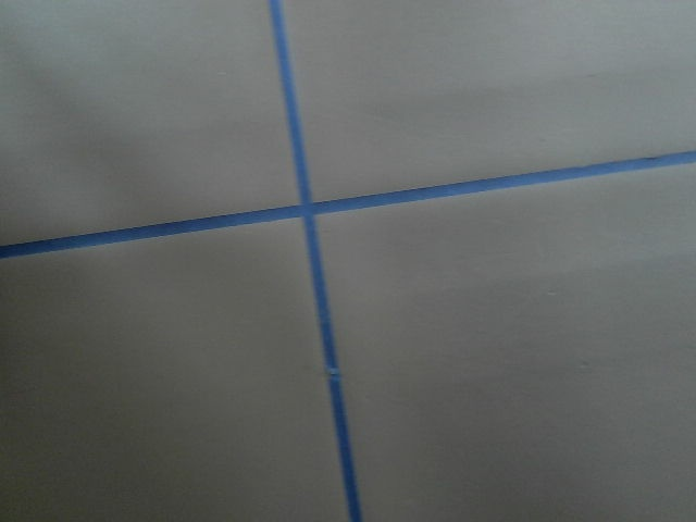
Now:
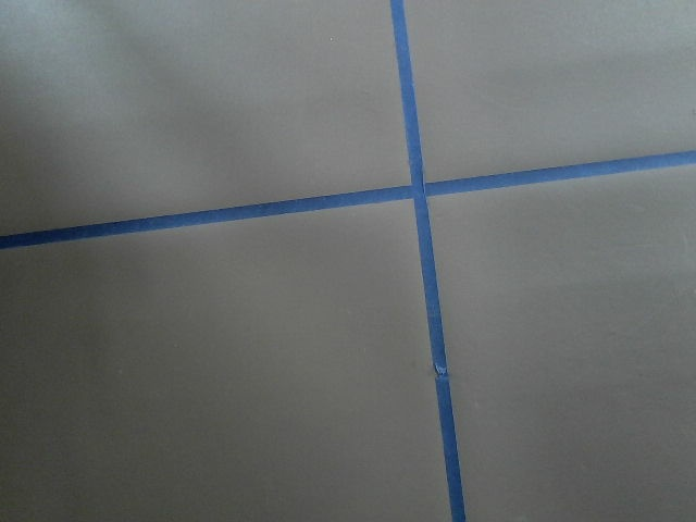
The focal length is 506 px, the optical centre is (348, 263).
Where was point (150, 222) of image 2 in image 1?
[54, 244]
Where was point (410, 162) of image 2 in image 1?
[299, 184]
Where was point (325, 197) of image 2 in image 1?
[222, 217]
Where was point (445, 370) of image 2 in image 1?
[336, 371]
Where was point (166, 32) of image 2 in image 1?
[68, 65]
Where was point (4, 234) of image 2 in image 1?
out of view
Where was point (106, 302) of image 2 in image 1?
[11, 322]
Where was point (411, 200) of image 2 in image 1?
[300, 218]
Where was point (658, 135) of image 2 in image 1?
[513, 157]
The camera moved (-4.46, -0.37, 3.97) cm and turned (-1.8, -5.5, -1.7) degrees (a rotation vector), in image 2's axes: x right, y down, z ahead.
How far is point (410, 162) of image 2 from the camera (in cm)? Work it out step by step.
Same point in image 1: (299, 184)
Lens distortion: small
Without the rotation = (299, 184) rotated by (1.8, 5.5, 1.7) degrees = (350, 167)
Shift in x = 350 − 410 = -60 px
Pixels from centre = 350 − 348 = 2 px
Depth = (focal length × move right − pixels from centre × move ahead) / shift = (506 × (-4.46) − 2 × 3.97) / (-60) = (-2256.76 − 7.94) / (-60) = -2264.7 / (-60) = 37.7 cm
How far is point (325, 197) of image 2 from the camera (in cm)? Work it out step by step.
Same point in image 1: (222, 217)
Lens distortion: small
Without the rotation = (222, 217) rotated by (1.8, 5.5, 1.7) degrees = (274, 199)
Shift in x = 274 − 325 = -51 px
Pixels from centre = 274 − 348 = -74 px
Depth = (focal length × move right − pixels from centre × move ahead) / shift = (506 × (-4.46) − (-74) × 3.97) / (-51) = (-2256.76 − (-293.78)) / (-51) = -1962.98 / (-51) = 38.5 cm
